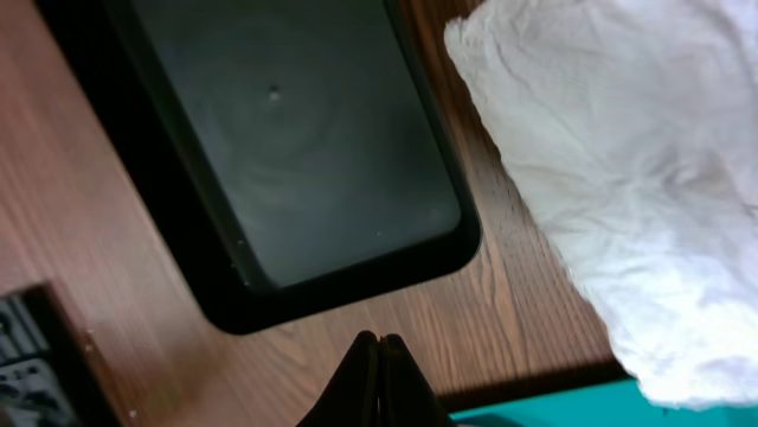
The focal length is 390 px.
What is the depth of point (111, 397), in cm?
34.5
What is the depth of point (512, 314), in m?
0.257
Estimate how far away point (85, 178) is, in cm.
28.7
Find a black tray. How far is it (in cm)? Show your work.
Position in the image: (262, 100)
Opposite edges: (133, 179), (421, 68)
Apparent size = √((421 - 133)² + (179 - 68)²) = 309 px
Physical size ≈ 18.9 cm
Depth = focal length × physical size / apparent size = 390 × 18.9 / 309 = 23.9 cm
